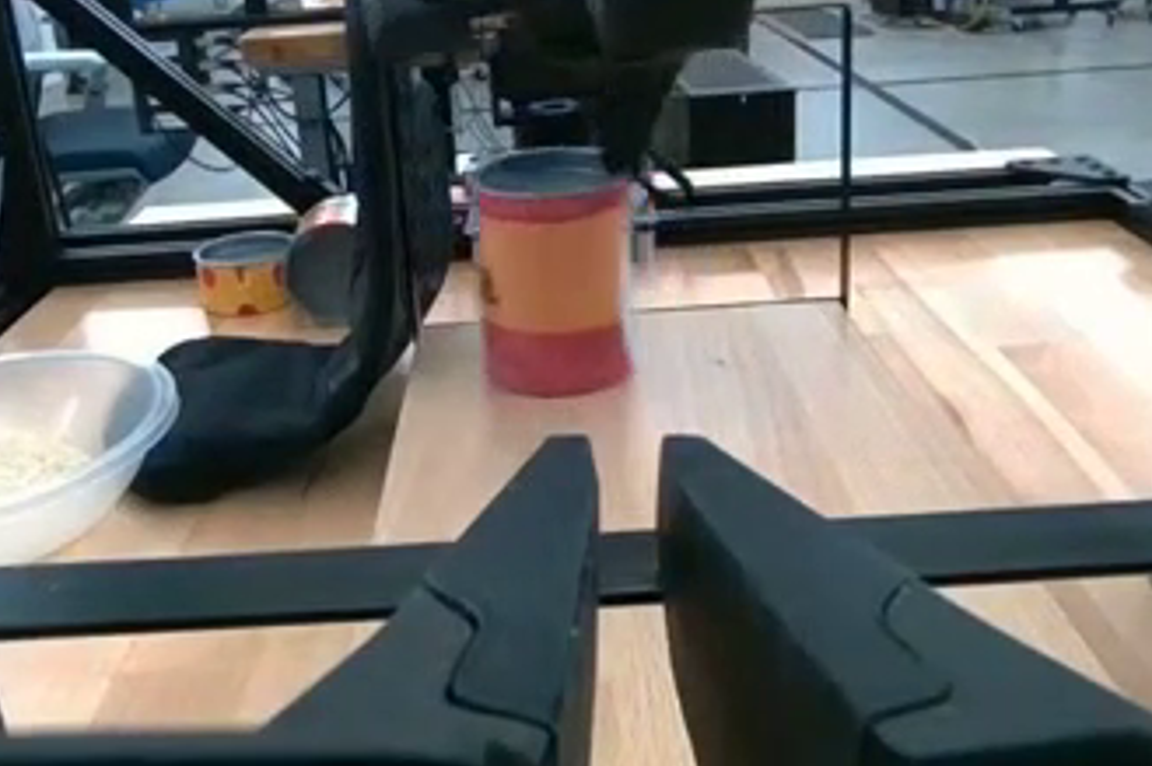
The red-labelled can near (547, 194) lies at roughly 0.425 m from the camera.
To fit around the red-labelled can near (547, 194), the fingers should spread 0.055 m.
